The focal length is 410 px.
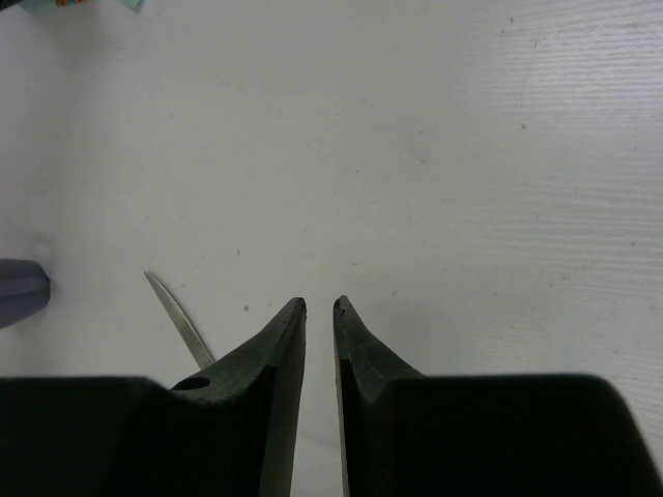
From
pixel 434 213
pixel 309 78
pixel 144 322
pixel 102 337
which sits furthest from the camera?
pixel 102 337

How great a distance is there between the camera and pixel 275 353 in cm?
9.2

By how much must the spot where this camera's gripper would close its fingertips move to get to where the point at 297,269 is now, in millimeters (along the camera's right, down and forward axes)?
(-22, -6, 160)

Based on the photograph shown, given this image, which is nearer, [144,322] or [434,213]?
[434,213]

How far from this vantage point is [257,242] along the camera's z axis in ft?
1.053

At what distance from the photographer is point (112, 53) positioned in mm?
356

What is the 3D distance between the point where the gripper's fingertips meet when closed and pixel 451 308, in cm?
14.1

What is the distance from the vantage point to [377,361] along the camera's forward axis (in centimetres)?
8.6

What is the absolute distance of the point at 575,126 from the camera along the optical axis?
0.219 m

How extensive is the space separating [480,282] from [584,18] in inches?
5.98

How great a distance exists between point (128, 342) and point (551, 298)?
14.93 inches

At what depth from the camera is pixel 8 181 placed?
0.457 m

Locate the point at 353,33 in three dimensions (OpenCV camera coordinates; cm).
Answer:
(1.3, -14.1, 26.3)

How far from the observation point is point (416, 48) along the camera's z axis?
0.248m

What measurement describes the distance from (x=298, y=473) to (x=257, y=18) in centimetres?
35.6

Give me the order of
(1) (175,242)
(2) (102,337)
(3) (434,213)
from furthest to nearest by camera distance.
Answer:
(2) (102,337) > (1) (175,242) > (3) (434,213)

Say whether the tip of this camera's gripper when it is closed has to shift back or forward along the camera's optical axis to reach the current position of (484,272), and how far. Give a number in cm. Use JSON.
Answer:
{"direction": "forward", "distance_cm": 10.2}

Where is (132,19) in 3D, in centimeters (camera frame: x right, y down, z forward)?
(-17.0, -19.6, 34.1)

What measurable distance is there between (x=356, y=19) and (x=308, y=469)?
0.338 m

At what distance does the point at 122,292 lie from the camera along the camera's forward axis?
15.77 inches

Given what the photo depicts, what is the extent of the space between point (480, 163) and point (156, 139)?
265 mm

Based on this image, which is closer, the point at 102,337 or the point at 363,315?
the point at 363,315

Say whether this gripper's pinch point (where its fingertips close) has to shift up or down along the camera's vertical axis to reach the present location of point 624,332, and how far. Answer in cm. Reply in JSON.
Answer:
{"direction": "down", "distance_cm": 2.6}

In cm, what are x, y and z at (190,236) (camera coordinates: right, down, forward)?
(-12.3, -1.3, 35.0)

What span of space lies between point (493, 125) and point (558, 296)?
0.348 feet

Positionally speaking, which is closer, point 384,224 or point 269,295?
point 384,224

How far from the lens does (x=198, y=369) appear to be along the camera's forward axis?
371 millimetres
